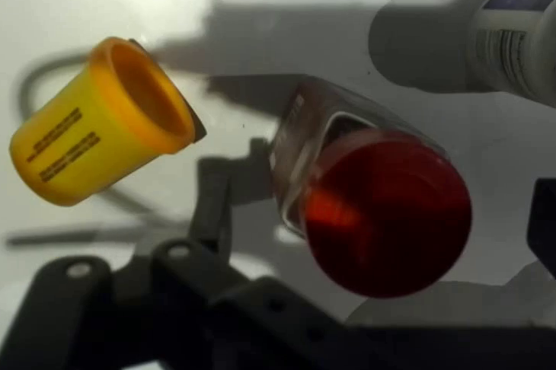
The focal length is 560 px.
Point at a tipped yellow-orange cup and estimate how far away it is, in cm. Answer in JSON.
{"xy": [92, 124], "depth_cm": 19.5}
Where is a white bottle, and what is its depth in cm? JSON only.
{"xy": [522, 45], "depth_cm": 19.5}
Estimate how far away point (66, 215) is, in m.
0.249
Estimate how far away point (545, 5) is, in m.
0.191
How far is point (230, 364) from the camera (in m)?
0.095
